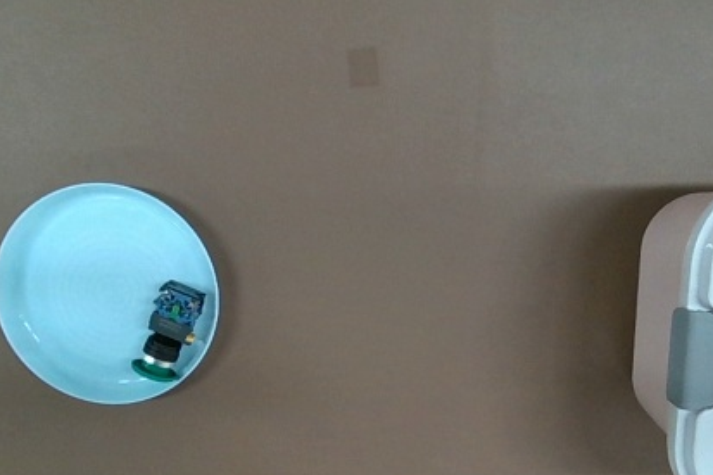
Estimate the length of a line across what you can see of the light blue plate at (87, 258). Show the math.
Actual span ≈ 18.4 cm
Edges: (106, 183), (106, 403)
Span in the image = 403 - 183 = 220 px
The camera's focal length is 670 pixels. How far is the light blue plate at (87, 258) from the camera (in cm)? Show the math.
Depth = focal length * actual span / span in the image = 670 * 18.4 / 220 = 56.0 cm
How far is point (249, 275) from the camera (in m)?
0.561
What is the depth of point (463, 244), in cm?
55.6
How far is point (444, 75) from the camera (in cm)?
52.8
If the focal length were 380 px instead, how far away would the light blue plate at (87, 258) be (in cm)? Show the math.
Depth = focal length * actual span / span in the image = 380 * 18.4 / 220 = 31.8 cm
